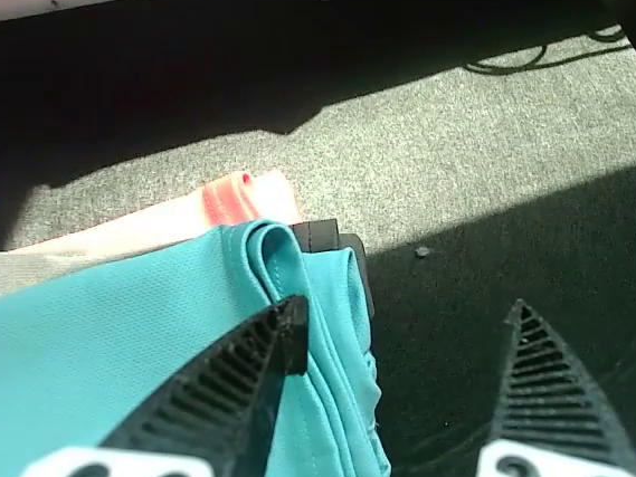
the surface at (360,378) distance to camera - 7.1 inches
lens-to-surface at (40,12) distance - 11.2 inches
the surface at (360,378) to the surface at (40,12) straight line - 10.5 inches
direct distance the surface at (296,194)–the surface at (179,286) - 4.2 inches
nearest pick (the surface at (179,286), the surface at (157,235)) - The surface at (179,286)
